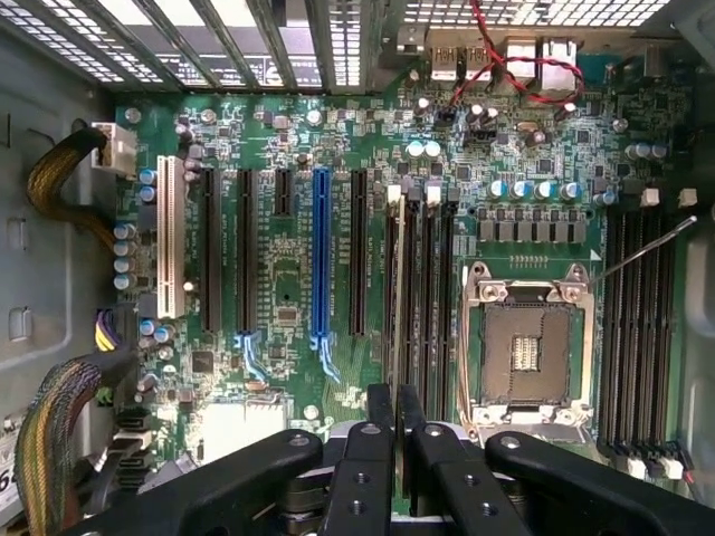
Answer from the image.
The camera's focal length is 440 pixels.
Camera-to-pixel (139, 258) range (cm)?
About 24.1 cm.
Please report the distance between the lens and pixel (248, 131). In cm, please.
About 23.9 cm.
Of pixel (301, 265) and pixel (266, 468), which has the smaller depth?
Pixel (266, 468).
